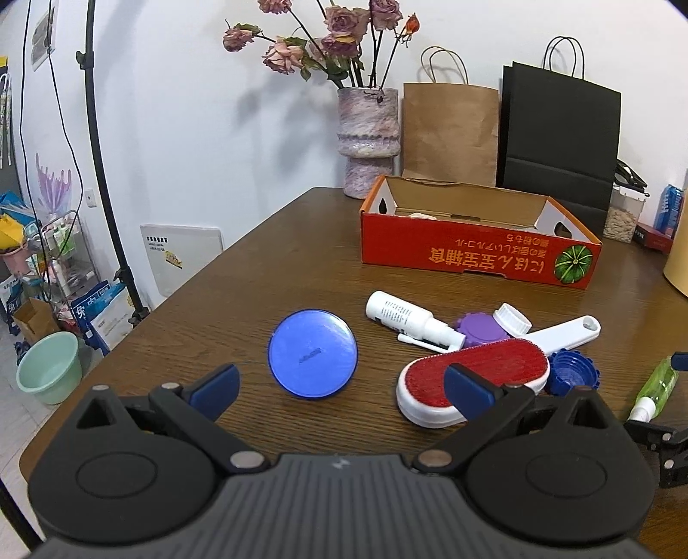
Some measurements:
Q: At which pixel can you see the red lint brush, and how far away, in cm?
A: (507, 360), 21.9 cm
Q: Depth ordering question: pixel (81, 221) in front of pixel (254, 140) relative to the camera?
A: No
Q: Please tell me the depth of pixel (434, 508) as seen from the camera.
A: Pixel (434, 508) sits about 4.5 cm away.
Q: Locate a purple lid and estimate the distance from the camera (cm).
A: (480, 330), 26.8 cm
